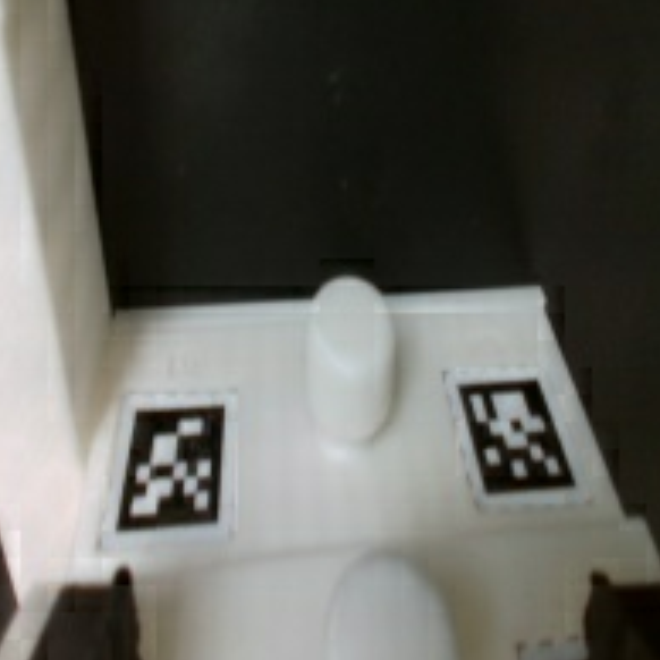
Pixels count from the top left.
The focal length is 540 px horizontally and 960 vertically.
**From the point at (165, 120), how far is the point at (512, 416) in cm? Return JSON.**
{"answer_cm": 8.8}

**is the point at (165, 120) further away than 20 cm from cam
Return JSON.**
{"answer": false}

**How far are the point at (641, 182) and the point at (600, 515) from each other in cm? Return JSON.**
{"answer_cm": 6.2}

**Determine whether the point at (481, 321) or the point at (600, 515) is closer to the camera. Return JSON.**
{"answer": "point at (600, 515)"}

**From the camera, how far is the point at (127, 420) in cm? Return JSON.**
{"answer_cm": 12.1}

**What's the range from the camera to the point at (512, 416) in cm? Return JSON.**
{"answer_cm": 12.7}

